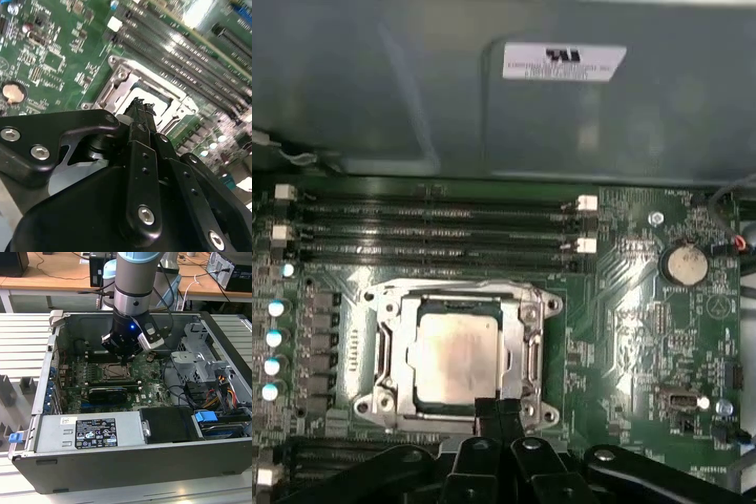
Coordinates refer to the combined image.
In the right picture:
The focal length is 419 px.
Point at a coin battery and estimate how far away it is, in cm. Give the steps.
Location: (685, 264)
Edge pixels: (683, 242), (683, 286)
Apparent span = 286 − 242 = 44 px
Physical span ≈ 2.2 cm
Distance from the camera = focal length × physical span ÷ apparent span = 419 × 2.2 ÷ 44 = 21.0 cm
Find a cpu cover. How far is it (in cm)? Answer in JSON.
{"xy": [386, 346], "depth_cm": 20.7}
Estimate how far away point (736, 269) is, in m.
0.21
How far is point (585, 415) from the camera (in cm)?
20.8
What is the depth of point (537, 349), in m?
0.20
